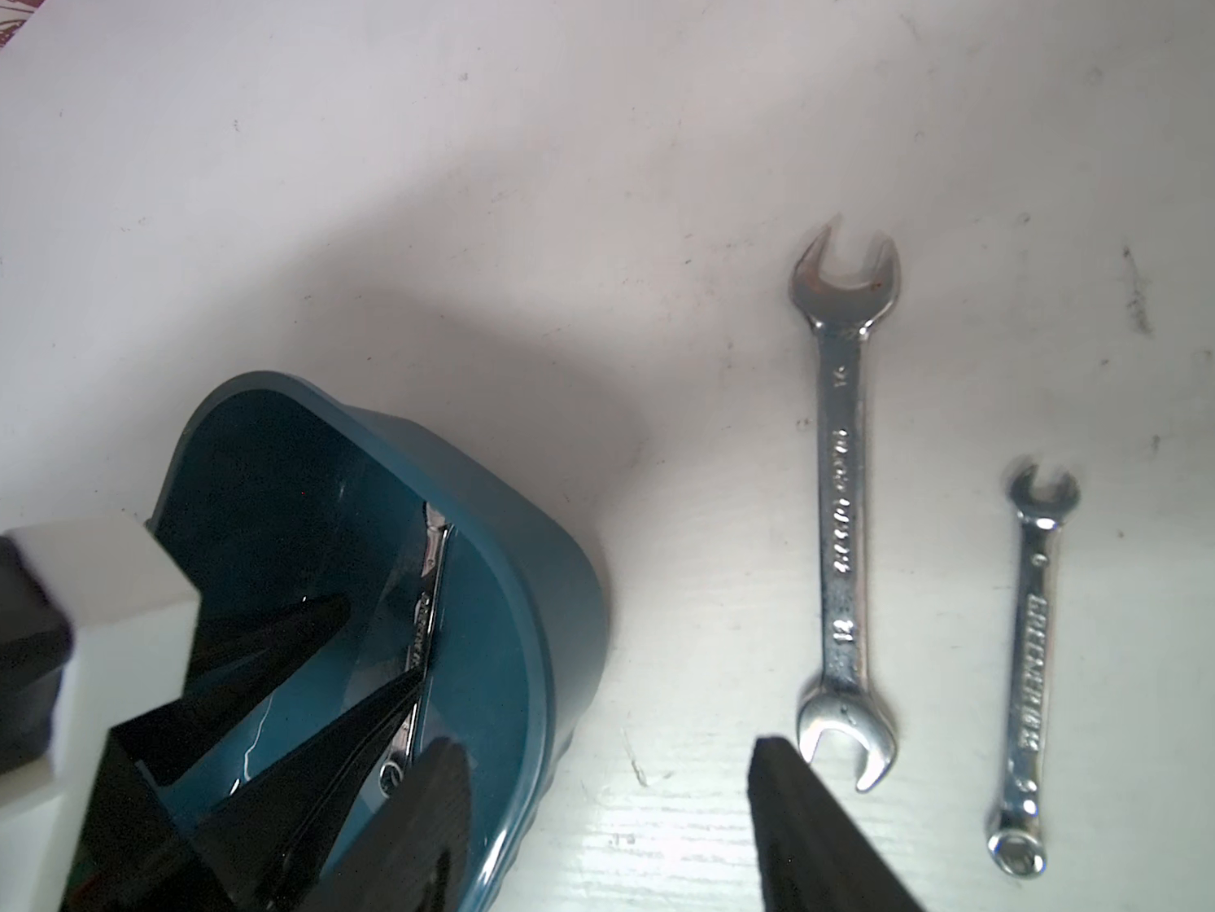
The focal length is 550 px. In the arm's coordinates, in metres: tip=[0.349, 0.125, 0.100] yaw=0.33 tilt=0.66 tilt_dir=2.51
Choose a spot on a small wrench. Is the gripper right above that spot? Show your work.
Small wrench: pixel (1016, 845)
Where the gripper would land: (721, 636)
Error right in the image ≈ 0.077 m
Error up in the image ≈ -0.042 m
Image right, in the arm's axes = (cos(yaw), sin(yaw)) = (cos(0.33), sin(0.33)) = (0.946, 0.324)
Image up, in the arm's axes = (-sin(yaw), cos(yaw)) = (-0.324, 0.946)
Move = error right × image right + error up × image up = 0.077 × (0.946, 0.324) + (-0.042) × (-0.324, 0.946) = (0.086, -0.015) m
New position = tip + move = (0.349, 0.125) + (0.086, -0.015) = (0.435, 0.110) m
Distance to move = √(0.086² + (-0.015)²) = 0.087 m
Lined up (within 0.02 m)? 0.087 ≥ 0.02, so no
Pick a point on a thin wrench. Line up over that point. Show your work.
Thin wrench: pixel (425, 617)
Where the gripper would land: (721, 636)
Error right in the image ≈ -0.113 m
Error up in the image ≈ -0.003 m
Image right, in the arm's axes = (cos(yaw), sin(yaw)) = (cos(0.33), sin(0.33)) = (0.946, 0.324)
Image up, in the arm's axes = (-sin(yaw), cos(yaw)) = (-0.324, 0.946)
Move = error right × image right + error up × image up = -0.113 × (0.946, 0.324) + (-0.003) × (-0.324, 0.946) = (-0.106, -0.039) m
New position = tip + move = (0.349, 0.125) + (-0.106, -0.039) = (0.243, 0.086) m
Distance to move = √((-0.106)² + (-0.039)²) = 0.113 m
Lined up already (within 0.02 m)? 0.113 ≥ 0.02, so no
